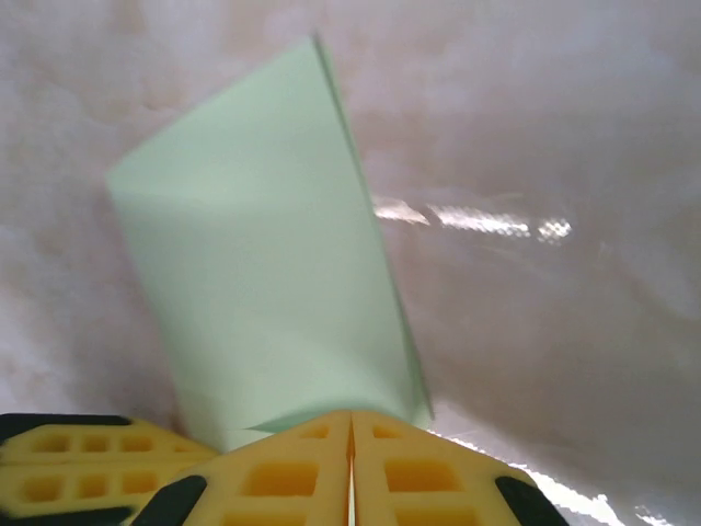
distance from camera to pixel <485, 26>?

About 3.3 in from the camera.

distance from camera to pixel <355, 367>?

About 4.4 in from the camera.

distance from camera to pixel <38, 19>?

About 6.3 in from the camera.

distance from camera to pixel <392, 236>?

About 4.0 in from the camera.

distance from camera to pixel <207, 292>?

About 5.4 in from the camera.

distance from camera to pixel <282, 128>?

About 4.4 in from the camera.

